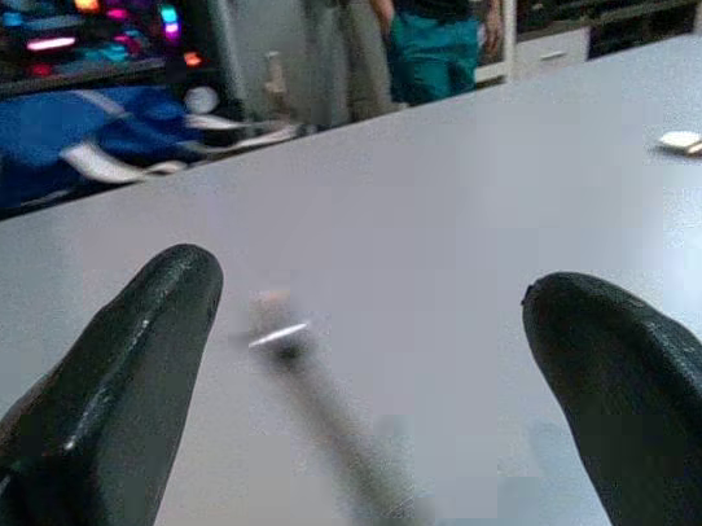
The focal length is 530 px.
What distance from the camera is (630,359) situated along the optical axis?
7.5 centimetres

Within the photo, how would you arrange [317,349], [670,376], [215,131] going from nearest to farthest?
[670,376] < [317,349] < [215,131]

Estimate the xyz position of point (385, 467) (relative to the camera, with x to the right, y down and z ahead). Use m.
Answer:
(0.015, 0.091, 0.240)

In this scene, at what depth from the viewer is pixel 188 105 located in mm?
995

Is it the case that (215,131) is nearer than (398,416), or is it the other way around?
(398,416)

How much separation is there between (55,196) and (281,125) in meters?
0.374

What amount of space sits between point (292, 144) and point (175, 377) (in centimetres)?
74.8

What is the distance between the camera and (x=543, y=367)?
102mm

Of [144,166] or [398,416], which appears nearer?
[398,416]

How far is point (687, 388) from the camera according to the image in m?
0.067

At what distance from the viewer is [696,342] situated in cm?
7.4

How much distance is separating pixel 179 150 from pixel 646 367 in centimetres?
86.8

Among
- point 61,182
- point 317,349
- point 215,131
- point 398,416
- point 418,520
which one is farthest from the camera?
point 215,131

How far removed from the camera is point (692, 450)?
6.5 cm

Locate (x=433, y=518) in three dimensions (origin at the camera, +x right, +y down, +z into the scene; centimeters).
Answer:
(3.2, 10.1, 21.4)

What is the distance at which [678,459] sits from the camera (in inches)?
2.64

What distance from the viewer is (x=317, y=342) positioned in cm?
32.9

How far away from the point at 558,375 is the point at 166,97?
0.919 meters

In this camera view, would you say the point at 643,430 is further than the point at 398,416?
No

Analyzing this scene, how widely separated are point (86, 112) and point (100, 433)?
0.840m

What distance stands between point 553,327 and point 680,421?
31 mm

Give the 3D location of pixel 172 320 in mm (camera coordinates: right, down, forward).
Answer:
(-27, 9, 79)

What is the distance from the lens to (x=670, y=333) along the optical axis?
7.5 cm
